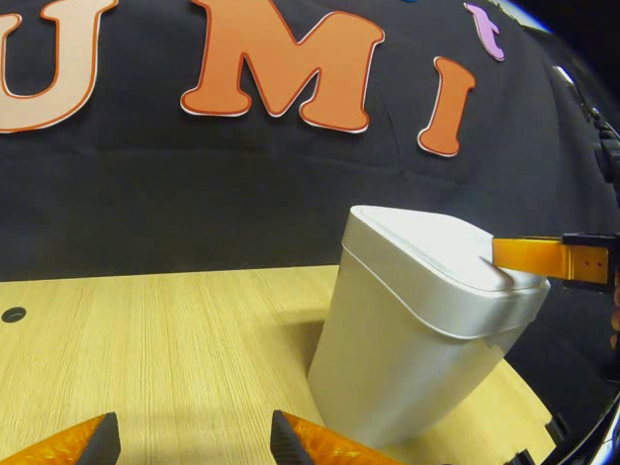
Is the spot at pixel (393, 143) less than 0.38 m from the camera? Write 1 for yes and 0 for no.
0

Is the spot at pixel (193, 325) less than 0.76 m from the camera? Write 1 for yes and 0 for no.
1

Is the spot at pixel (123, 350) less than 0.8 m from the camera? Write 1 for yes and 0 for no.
1

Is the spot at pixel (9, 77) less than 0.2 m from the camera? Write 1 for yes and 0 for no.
0

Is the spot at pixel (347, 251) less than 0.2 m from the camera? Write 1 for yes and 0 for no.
0

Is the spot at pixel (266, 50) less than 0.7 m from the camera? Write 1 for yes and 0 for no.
1

